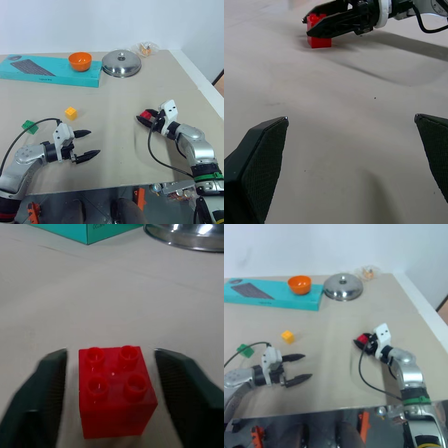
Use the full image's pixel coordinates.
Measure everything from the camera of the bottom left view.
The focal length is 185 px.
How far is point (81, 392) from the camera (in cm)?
8.0
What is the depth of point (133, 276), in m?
0.210
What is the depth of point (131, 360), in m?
0.084
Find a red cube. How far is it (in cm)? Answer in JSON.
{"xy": [115, 387], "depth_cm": 8.2}
